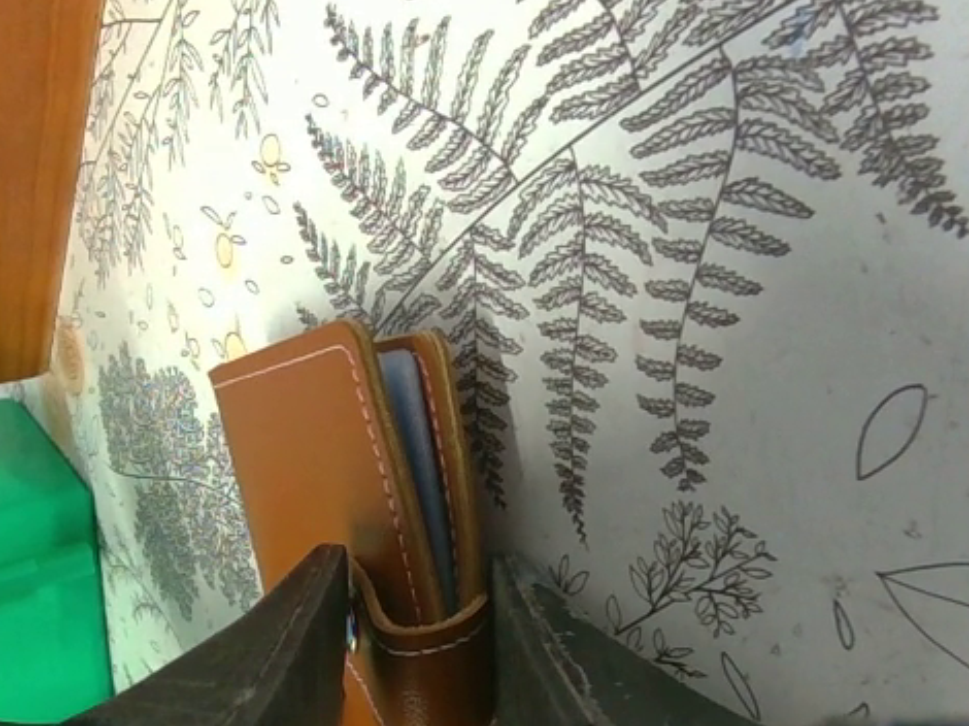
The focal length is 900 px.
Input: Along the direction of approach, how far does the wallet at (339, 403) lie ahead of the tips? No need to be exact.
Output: roughly 2 centimeters
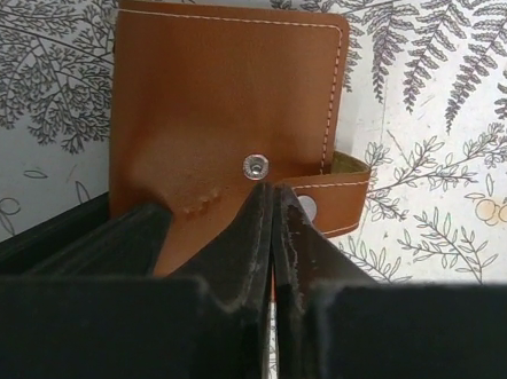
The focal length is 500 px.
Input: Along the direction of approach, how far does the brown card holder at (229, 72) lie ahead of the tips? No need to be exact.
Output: roughly 3 centimeters
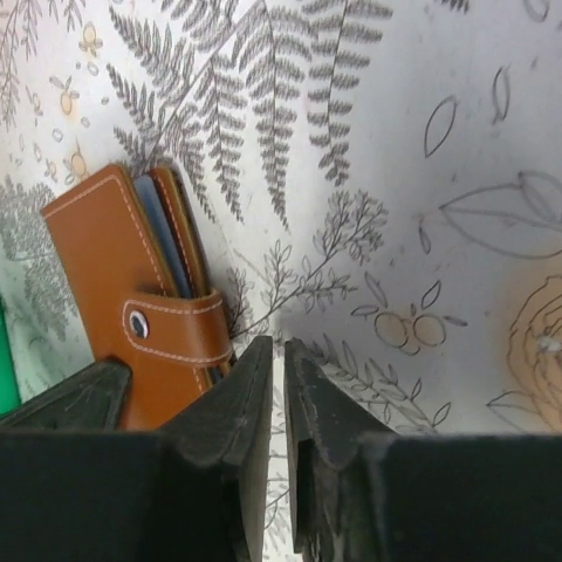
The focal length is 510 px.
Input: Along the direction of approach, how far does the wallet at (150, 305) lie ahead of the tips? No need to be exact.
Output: roughly 2 centimeters
